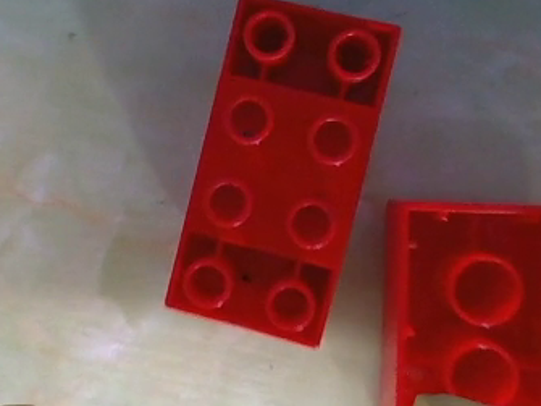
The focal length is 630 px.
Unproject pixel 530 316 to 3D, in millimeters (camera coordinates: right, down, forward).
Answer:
(47, 20, 119)

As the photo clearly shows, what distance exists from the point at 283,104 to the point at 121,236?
1.98 inches

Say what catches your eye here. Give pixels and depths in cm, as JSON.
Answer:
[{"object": "smaller red brick", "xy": [480, 346], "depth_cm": 11.9}, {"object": "red eight-stud brick", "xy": [286, 172], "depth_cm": 12.0}]

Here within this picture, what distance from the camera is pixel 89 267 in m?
0.14

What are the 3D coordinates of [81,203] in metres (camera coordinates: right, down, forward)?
(-0.044, 0.000, 0.142)

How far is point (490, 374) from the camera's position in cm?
12.0

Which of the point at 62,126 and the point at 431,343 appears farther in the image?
the point at 62,126

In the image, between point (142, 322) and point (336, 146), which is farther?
point (142, 322)

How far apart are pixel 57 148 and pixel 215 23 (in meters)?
0.05

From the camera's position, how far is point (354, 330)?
14.2 centimetres

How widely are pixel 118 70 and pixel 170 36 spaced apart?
0.01 metres

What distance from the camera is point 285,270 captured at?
0.12m

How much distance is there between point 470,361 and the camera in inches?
4.74

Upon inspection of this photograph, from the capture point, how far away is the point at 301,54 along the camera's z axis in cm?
12.3

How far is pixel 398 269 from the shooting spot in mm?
118

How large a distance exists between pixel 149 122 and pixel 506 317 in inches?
3.28

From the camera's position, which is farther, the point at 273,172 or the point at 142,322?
the point at 142,322

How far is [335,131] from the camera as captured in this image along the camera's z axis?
12.0 centimetres
